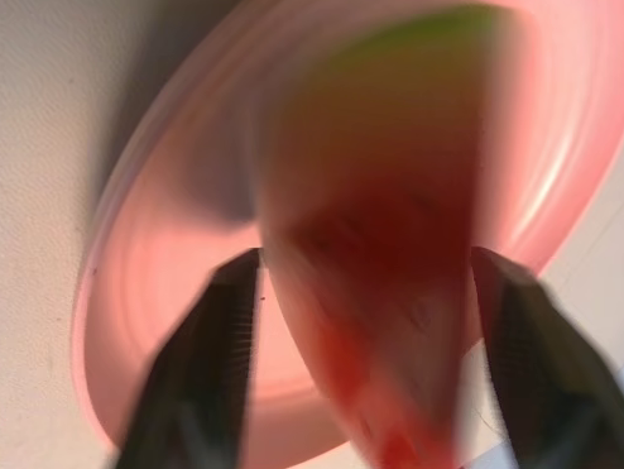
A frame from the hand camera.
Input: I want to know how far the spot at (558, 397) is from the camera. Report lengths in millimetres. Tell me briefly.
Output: The depth is 79 mm.
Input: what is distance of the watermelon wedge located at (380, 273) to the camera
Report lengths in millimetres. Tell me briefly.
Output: Around 108 mm.
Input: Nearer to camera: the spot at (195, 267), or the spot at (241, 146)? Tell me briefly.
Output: The spot at (241, 146) is closest.
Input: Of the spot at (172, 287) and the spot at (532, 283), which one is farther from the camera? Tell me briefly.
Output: The farther one is the spot at (172, 287).
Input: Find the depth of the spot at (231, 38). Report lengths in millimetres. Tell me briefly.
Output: It's about 108 mm away.
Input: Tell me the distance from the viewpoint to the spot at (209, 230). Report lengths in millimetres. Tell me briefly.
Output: Maybe 127 mm.
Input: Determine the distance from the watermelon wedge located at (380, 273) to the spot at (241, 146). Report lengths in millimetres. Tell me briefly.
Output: Estimated: 42 mm.
